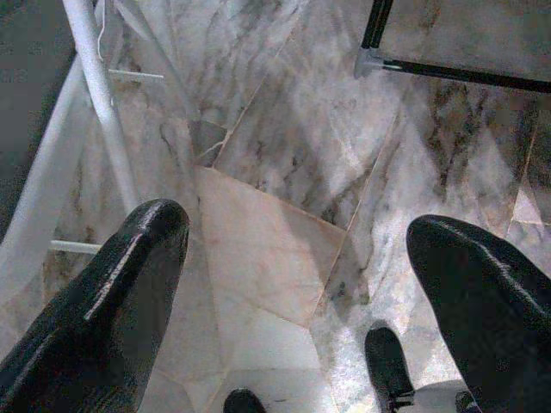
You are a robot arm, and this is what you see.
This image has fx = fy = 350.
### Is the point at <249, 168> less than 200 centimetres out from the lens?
yes

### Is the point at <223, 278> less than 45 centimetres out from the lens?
no

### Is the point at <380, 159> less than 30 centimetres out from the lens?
no

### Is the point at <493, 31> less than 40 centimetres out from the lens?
no

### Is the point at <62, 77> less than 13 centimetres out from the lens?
no

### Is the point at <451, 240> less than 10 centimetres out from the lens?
yes

